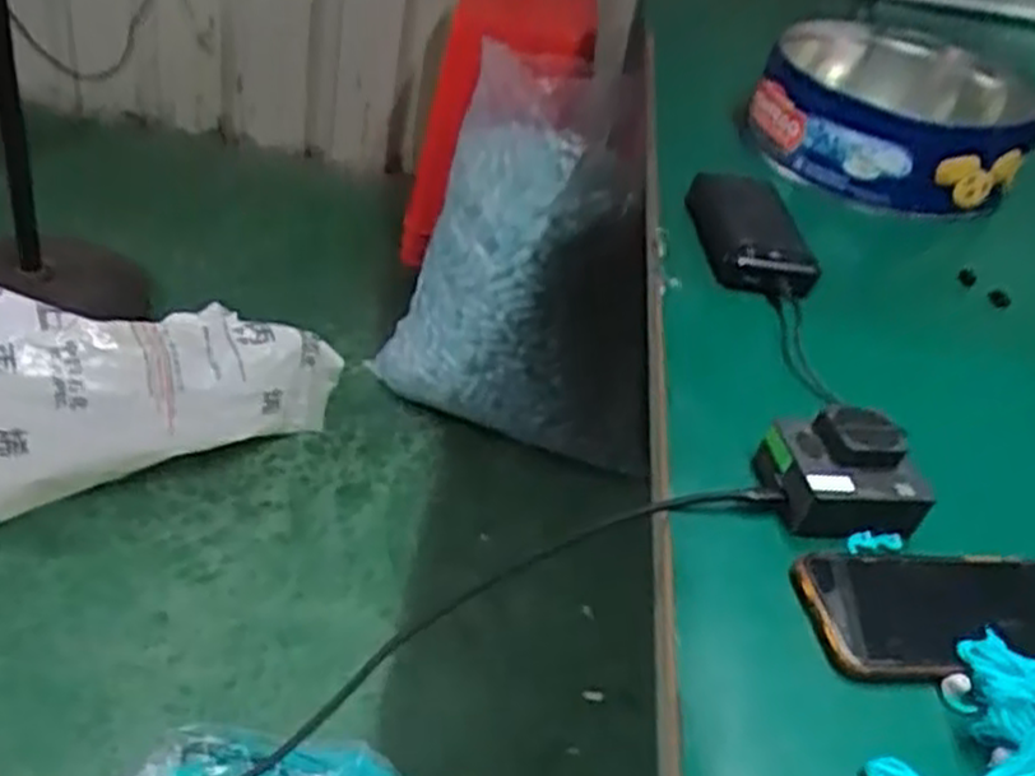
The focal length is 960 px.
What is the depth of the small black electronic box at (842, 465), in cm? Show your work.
Opposite edges: (756, 479), (926, 480)
Actual size ≈ 10.0 cm
Apparent size = sqrt((926 - 756)^2 + (480 - 479)^2) = 170 px
Depth = focal length * actual size / apparent size = 960 * 10.0 / 170 = 56.5 cm
